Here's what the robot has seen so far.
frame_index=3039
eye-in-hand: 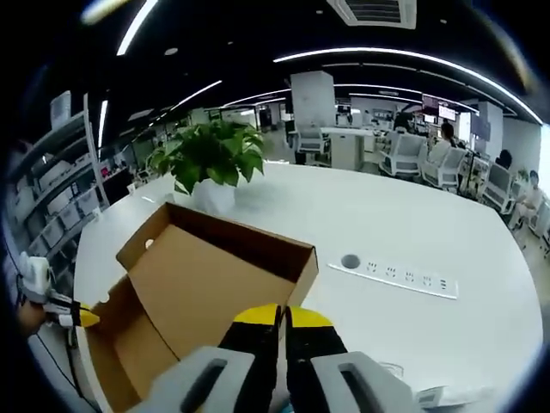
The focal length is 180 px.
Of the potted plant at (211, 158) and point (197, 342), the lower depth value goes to point (197, 342).
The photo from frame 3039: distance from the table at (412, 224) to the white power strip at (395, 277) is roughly twenty-two centimetres
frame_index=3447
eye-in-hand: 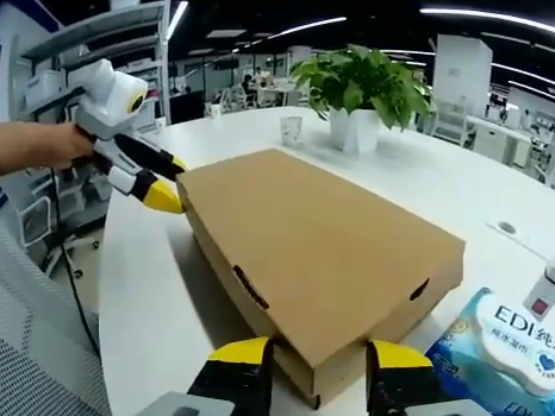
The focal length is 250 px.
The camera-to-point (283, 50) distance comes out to five hundred seventy-nine centimetres.
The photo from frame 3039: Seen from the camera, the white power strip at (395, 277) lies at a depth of twenty-nine centimetres.
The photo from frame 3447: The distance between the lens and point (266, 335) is twelve centimetres.
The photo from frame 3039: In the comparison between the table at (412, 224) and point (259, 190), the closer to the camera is the table at (412, 224).
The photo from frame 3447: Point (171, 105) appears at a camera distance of two hundred thirty-one centimetres.
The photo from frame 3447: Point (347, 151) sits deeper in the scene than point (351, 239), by fifty-two centimetres.
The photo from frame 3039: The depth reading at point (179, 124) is four hundred seventy-six centimetres.
